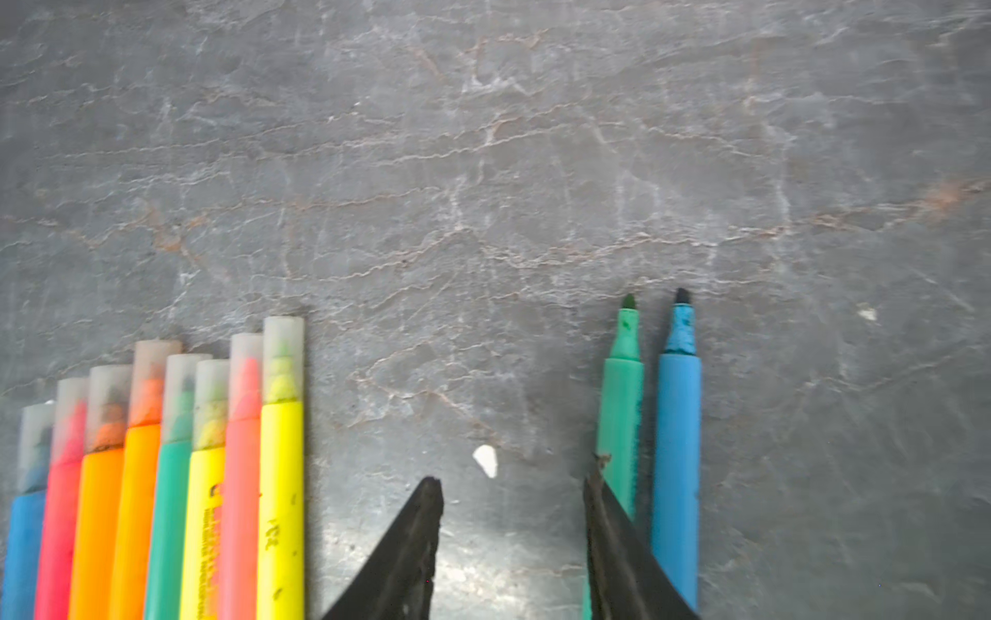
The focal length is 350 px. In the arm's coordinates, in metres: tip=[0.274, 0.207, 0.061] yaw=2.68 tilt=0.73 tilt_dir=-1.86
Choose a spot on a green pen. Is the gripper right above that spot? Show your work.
Green pen: pixel (620, 408)
Going straight down, the gripper lands at: (523, 462)
Error right in the image ≈ 0.038 m
Error up in the image ≈ 0.021 m
Image right, in the arm's axes = (cos(yaw), sin(yaw)) = (cos(2.68), sin(2.68)) = (-0.895, 0.445)
Image up, in the arm's axes = (-sin(yaw), cos(yaw)) = (-0.445, -0.895)
Move = error right * image right + error up * image up = 0.038 * (-0.895, 0.445) + 0.021 * (-0.445, -0.895) = (-0.043, -0.002) m
Goal = tip + move = (0.274, 0.207) + (-0.043, -0.002) = (0.231, 0.205) m
Distance to move = sqrt((-0.043)^2 + (-0.002)^2) = 0.043 m
Lined up (within 0.02 m)? 0.043 >= 0.02, so no
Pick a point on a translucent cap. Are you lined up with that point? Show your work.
Translucent cap: pixel (283, 355)
Going straight down, the gripper lands at: (523, 462)
Error right in the image ≈ -0.103 m
Error up in the image ≈ 0.041 m
Image right, in the arm's axes = (cos(yaw), sin(yaw)) = (cos(2.68), sin(2.68)) = (-0.895, 0.445)
Image up, in the arm's axes = (-sin(yaw), cos(yaw)) = (-0.445, -0.895)
Move = error right * image right + error up * image up = -0.103 * (-0.895, 0.445) + 0.041 * (-0.445, -0.895) = (0.074, -0.083) m
Goal = tip + move = (0.274, 0.207) + (0.074, -0.083) = (0.348, 0.124) m
Distance to move = sqrt(0.074^2 + (-0.083)^2) = 0.111 m
Lined up (within 0.02 m)? 0.111 >= 0.02, so no
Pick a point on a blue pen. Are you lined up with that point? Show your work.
Blue pen: pixel (677, 455)
Going straight down, the gripper lands at: (523, 462)
Error right in the image ≈ 0.056 m
Error up in the image ≈ 0.006 m
Image right, in the arm's axes = (cos(yaw), sin(yaw)) = (cos(2.68), sin(2.68)) = (-0.895, 0.445)
Image up, in the arm's axes = (-sin(yaw), cos(yaw)) = (-0.445, -0.895)
Move = error right * image right + error up * image up = 0.056 * (-0.895, 0.445) + 0.006 * (-0.445, -0.895) = (-0.053, 0.020) m
Goal = tip + move = (0.274, 0.207) + (-0.053, 0.020) = (0.221, 0.227) m
Distance to move = sqrt((-0.053)^2 + 0.020^2) = 0.057 m
Lined up (within 0.02 m)? 0.057 >= 0.02, so no
